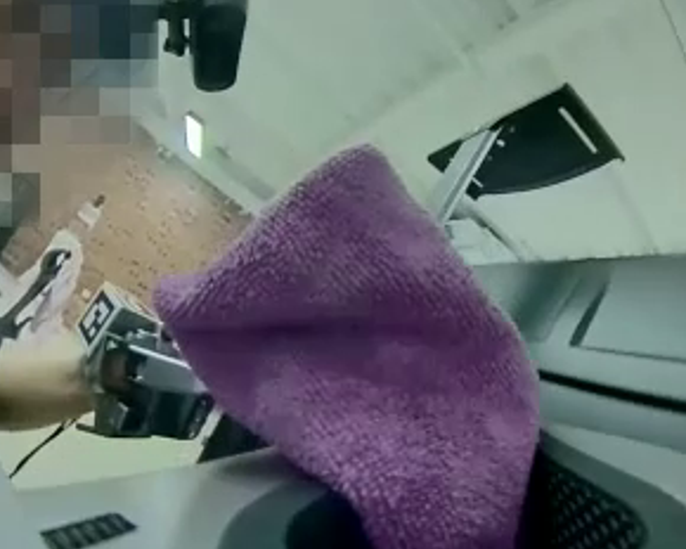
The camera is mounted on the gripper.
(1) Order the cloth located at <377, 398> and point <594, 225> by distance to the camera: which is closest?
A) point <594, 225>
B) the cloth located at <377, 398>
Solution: B
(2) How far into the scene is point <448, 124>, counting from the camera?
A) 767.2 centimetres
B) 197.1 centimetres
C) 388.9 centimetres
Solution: B
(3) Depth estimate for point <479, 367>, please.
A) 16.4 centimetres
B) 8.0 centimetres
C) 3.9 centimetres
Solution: B
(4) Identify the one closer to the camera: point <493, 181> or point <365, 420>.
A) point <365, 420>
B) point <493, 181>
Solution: A
